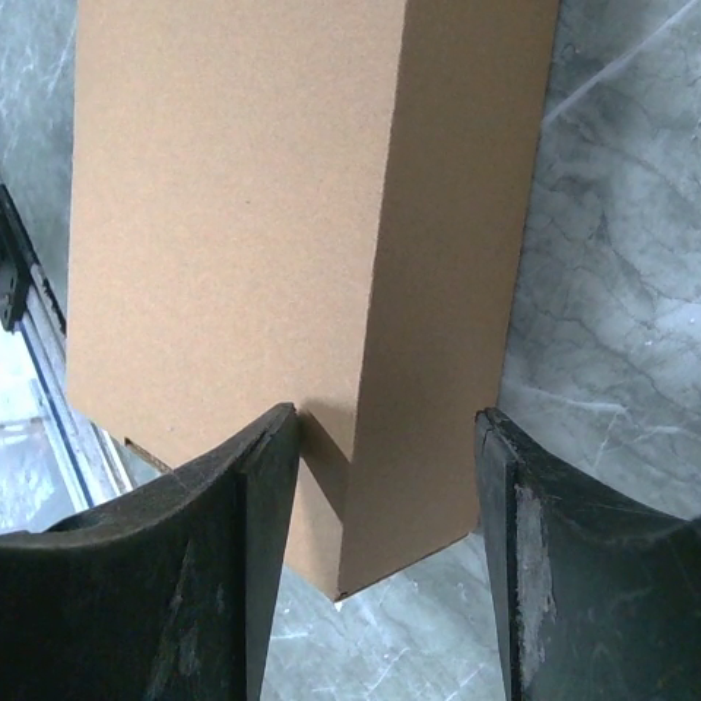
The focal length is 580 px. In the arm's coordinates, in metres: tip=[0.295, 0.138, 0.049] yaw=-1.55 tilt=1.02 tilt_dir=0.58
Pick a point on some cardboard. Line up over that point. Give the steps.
Cardboard: pixel (301, 178)
Going straight down, the gripper lands at: (399, 411)
Offset right in the picture ≈ -0.015 m
Offset up in the picture ≈ 0.058 m
Picture right, in the arm's axes = (cos(yaw), sin(yaw)) = (cos(-1.55), sin(-1.55)) = (0.021, -1.000)
Picture up, in the arm's axes = (-sin(yaw), cos(yaw)) = (1.000, 0.021)
Move = offset right × picture right + offset up × picture up = -0.015 × (0.021, -1.000) + 0.058 × (1.000, 0.021) = (0.058, 0.016) m
Goal = tip + move = (0.295, 0.138) + (0.058, 0.016) = (0.353, 0.154) m
Distance to move = √(0.058² + 0.016²) = 0.060 m
Lined up before moving (within 0.02 m)? 0.060 ≥ 0.02, so no
